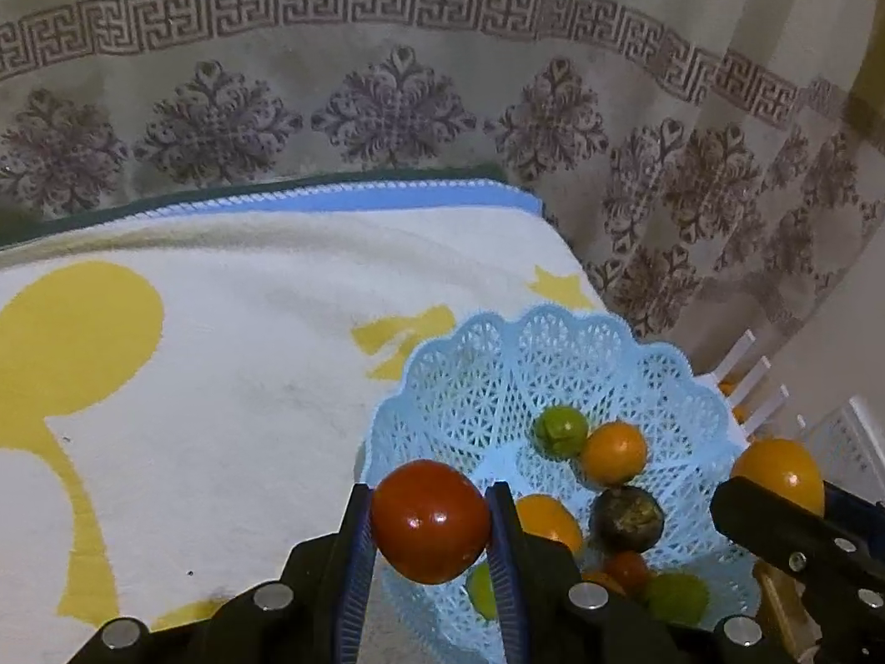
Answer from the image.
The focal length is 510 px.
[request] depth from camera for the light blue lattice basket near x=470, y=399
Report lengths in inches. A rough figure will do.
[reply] The camera is 11 inches from the light blue lattice basket near x=470, y=399.
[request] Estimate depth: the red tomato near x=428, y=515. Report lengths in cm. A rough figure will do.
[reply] The depth is 10 centimeters.
